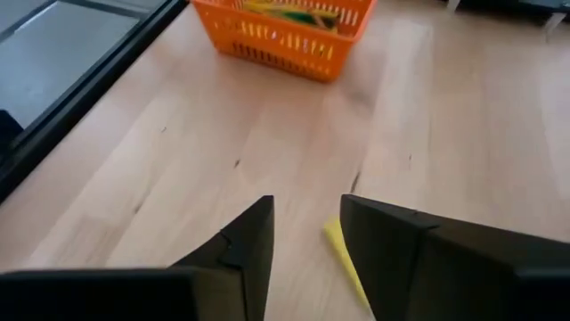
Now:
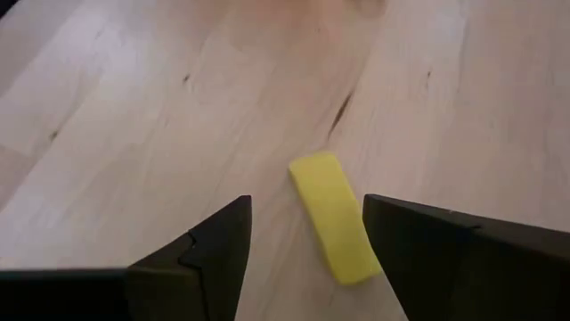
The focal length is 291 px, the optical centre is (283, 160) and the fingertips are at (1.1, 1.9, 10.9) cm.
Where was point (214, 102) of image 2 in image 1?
[260, 180]
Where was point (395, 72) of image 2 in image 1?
[387, 156]
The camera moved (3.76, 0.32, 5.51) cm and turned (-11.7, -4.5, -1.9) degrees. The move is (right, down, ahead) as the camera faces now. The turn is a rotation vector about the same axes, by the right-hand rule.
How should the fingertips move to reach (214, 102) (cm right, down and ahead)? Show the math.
Same point in image 1: (260, 180)
Lens distortion: small
Without the rotation = (260, 180) rotated by (11.7, 4.5, 1.9) degrees = (283, 120)
Shift in x = 283 - 214 = 69 px
Pixels from centre = 283 - 283 = 0 px
Depth = (focal length × move right - pixels from centre × move ahead) / shift = (291 × 3.76 - 0 × 5.51) / 69 = (1094.16 - 0) / 69 = 1094.16 / 69 = 15.9 cm
Right of the camera = (x - centre x) × depth / focal length = (214 - 283) × 15.9 / 291 = -3.8 cm
Down from the camera = (y - centre y) × depth / focal length = (102 - 160) × 15.9 / 291 = -3.2 cm
From the fingertips = (right, down, depth) - fingertips = (-3.8, -3.2, 15.9) - (1.1, 1.9, 10.9) = (-4.9, -5.1, 5.0) cm
Between the fingers? no
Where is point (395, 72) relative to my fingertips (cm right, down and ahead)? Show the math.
Same point in image 1: (387, 156)
Lens distortion: small
Without the rotation = (387, 156) rotated by (11.7, 4.5, 1.9) degrees = (418, 98)
Shift in y = 98 - 72 = 26 px
Pixels from centre = 98 - 160 = -62 px
Depth = (focal length × move down - pixels from centre × move ahead) / shift = (291 × 0.32 - (-62) × 5.51) / 26 = (93.12 - (-341.62)) / 26 = 434.74 / 26 = 16.7 cm
Right of the camera = (x - centre x) × depth / focal length = (395 - 283) × 16.7 / 291 = 6.4 cm
Down from the camera = (y - centre y) × depth / focal length = (72 - 160) × 16.7 / 291 = -5.1 cm
From the fingertips = (right, down, depth) - fingertips = (6.4, -5.1, 16.7) - (1.1, 1.9, 10.9) = (5.3, -7.0, 5.8) cm
Between the fingers? no
